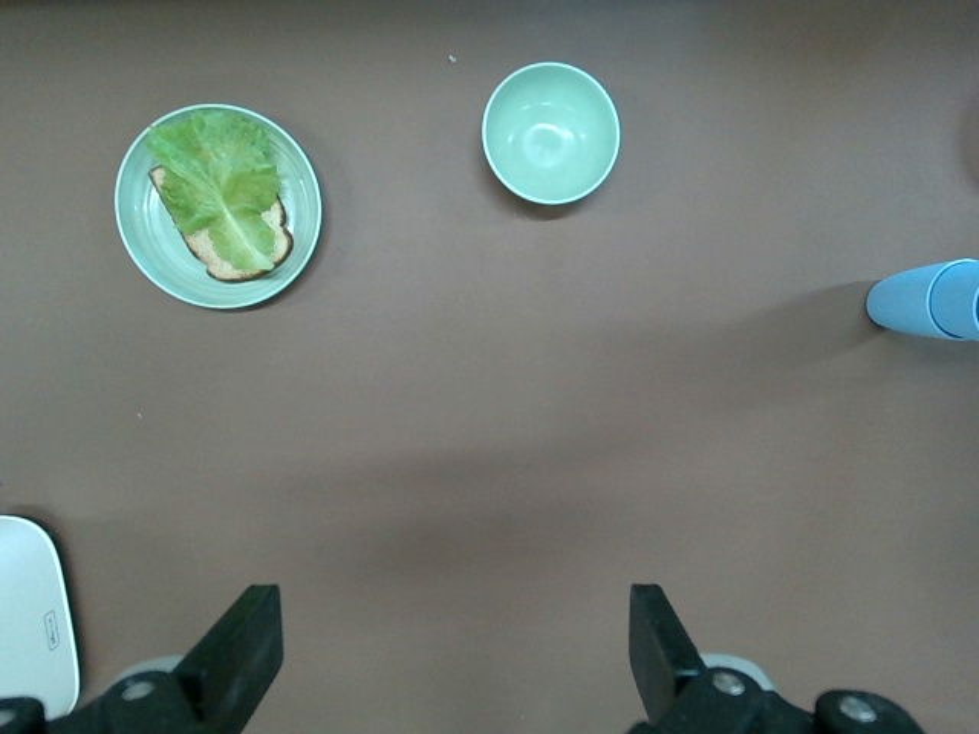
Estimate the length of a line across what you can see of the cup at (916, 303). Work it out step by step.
Real size ≈ 7.0 cm
Opposite edges: (913, 334), (922, 266)
Apparent size = √((922 − 913)² + (334 − 266)²) = 69 px
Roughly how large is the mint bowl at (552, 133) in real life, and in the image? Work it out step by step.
Real size ≈ 13.5 cm
Opposite edges: (551, 61), (551, 204)
Apparent size = 204 − 61 = 143 px
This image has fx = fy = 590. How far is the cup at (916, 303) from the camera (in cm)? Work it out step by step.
Distance from the camera = focal length × real size / apparent size = 590 × 7.0 / 69 = 59.9 cm
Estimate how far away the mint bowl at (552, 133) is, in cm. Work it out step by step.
Distance from the camera = focal length × real size / apparent size = 590 × 13.5 / 143 = 55.7 cm
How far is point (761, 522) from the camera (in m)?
0.680
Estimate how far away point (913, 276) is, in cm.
60.2
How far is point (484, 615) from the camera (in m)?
0.666
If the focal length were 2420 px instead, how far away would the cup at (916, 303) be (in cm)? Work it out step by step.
Distance from the camera = focal length × real size / apparent size = 2420 × 7.0 / 69 = 245.5 cm
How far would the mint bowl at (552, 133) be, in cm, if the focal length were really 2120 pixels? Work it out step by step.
Distance from the camera = focal length × real size / apparent size = 2120 × 13.5 / 143 = 200.1 cm
